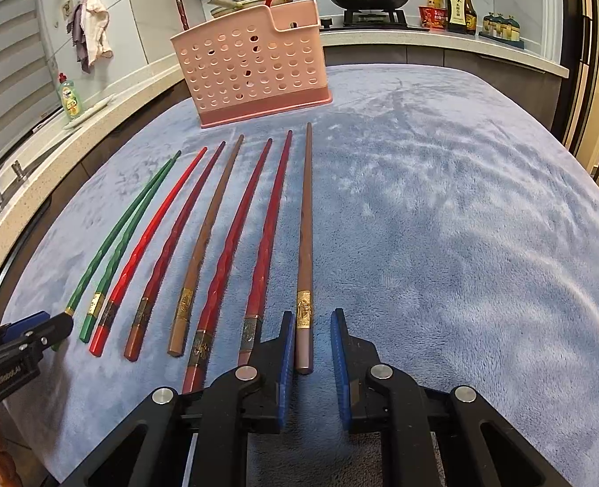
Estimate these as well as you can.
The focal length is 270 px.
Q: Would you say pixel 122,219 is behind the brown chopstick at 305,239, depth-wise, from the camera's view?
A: yes
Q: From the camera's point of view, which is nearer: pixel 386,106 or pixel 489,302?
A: pixel 489,302
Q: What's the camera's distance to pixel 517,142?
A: 0.195 metres
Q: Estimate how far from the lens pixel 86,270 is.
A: 0.191 metres
